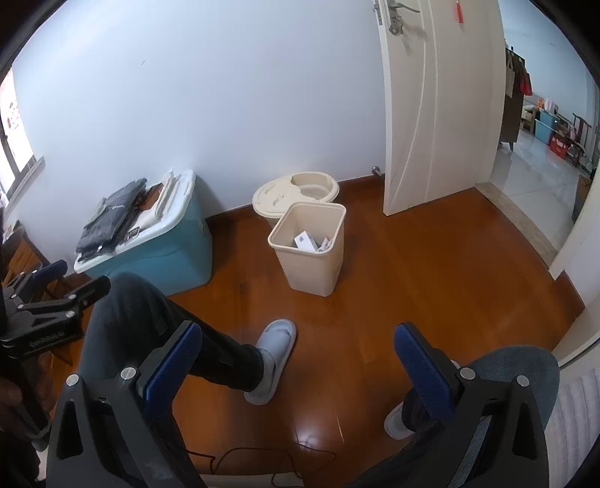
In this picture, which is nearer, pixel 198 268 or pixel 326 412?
pixel 326 412

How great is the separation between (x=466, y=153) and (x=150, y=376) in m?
1.436

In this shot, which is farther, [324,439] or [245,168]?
[245,168]

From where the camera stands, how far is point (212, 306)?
2.910 feet

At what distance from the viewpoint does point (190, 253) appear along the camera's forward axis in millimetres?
831

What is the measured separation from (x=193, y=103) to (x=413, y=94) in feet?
2.807

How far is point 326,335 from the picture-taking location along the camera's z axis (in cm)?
74.1

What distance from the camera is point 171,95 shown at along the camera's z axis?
0.666 m

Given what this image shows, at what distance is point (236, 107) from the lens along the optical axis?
2.626 feet

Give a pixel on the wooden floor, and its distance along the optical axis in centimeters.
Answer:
[431,270], 83.5 centimeters

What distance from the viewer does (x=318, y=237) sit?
0.919 metres

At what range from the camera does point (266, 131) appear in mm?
921

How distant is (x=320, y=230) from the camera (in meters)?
0.889

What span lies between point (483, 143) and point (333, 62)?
96.4 centimetres

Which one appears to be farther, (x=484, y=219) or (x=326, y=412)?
(x=484, y=219)

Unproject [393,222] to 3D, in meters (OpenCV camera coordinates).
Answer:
(0.459, -0.163, 1.048)

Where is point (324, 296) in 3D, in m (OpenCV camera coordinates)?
(0.096, 0.144, 0.843)

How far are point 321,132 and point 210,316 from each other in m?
0.943
